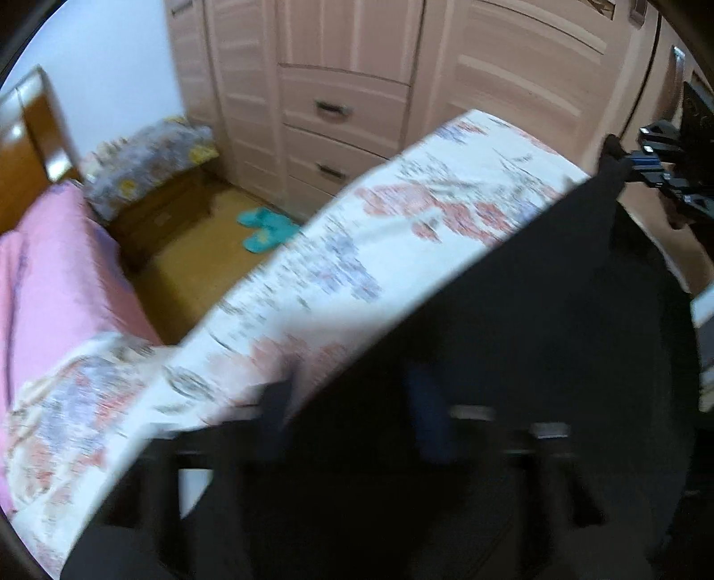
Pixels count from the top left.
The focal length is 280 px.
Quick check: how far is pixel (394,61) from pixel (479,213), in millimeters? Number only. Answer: 448
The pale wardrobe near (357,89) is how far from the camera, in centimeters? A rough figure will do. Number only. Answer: 51
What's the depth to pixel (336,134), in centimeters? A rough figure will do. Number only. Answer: 65
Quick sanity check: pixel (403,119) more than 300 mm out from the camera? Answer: yes
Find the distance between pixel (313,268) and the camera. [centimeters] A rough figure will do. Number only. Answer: 18
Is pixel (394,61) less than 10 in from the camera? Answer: no
